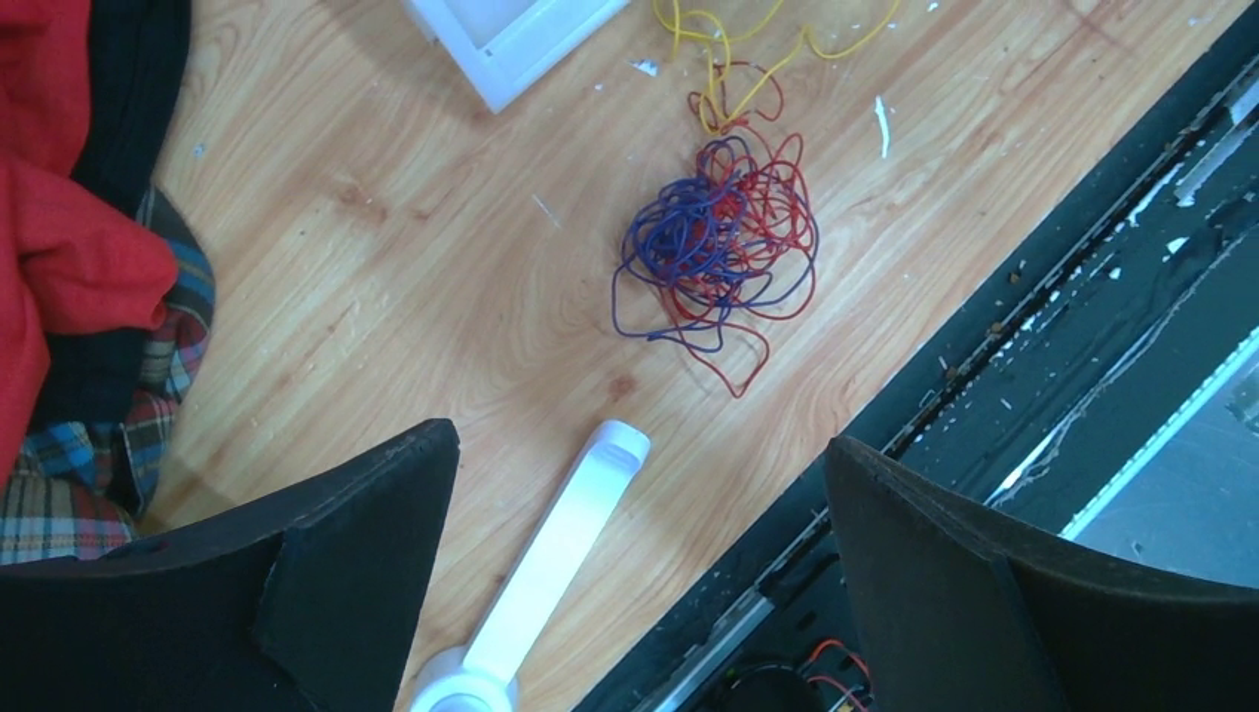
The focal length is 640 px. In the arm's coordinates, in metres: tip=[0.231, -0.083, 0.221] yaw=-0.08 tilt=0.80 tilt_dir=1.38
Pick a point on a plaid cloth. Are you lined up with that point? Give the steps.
Plaid cloth: at (85, 473)
Going straight down, the gripper lands at: (602, 363)
Error right in the image ≈ -0.239 m
Error up in the image ≈ -0.047 m
Image right, in the arm's axes = (cos(yaw), sin(yaw)) = (cos(-0.08), sin(-0.08)) = (0.997, -0.080)
Image up, in the arm's axes = (-sin(yaw), cos(yaw)) = (0.080, 0.997)
Move = error right × image right + error up × image up = -0.239 × (0.997, -0.080) + (-0.047) × (0.080, 0.997) = (-0.242, -0.028) m
Goal = tip + move = (0.231, -0.083) + (-0.242, -0.028) = (-0.011, -0.111) m
Length of the move = √((-0.242)² + (-0.028)²) = 0.244 m
Lined up (within 0.02 m)? 0.244 ≥ 0.02, so no
